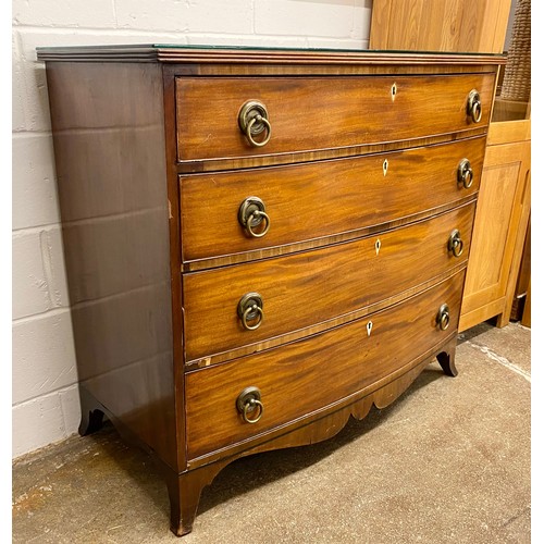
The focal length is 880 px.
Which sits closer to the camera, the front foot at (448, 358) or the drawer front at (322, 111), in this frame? The drawer front sits closer.
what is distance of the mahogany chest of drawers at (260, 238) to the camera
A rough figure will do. 207 centimetres or so.
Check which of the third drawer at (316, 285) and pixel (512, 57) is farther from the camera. Pixel (512, 57), I'd say.
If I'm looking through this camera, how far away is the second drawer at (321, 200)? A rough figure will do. Around 216 centimetres.
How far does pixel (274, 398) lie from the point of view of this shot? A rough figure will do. Looks like 225 centimetres.
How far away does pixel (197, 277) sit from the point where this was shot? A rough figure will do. Close to 201 centimetres.
